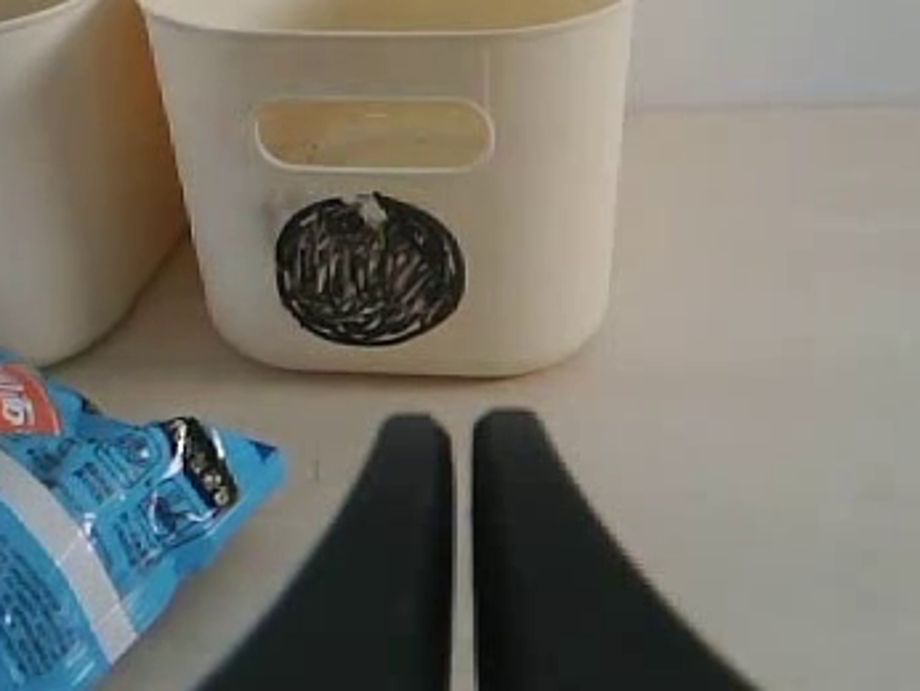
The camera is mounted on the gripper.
What is the depth gap between the gripper fingertips and the circle bin at pixel [357, 227], along the approach direction only? In inches, please. Reply in plain English.

Counting only the direction the gripper points, the circle bin at pixel [357, 227] is ahead of the jaw tips by 12.4 inches.

By how much, and which way, is the circle bin at pixel [357, 227] off to the side of the gripper? In inches, please. Reply in plain English.

Measured sideways from the fingers, the position of the circle bin at pixel [357, 227] is 1.4 inches left.

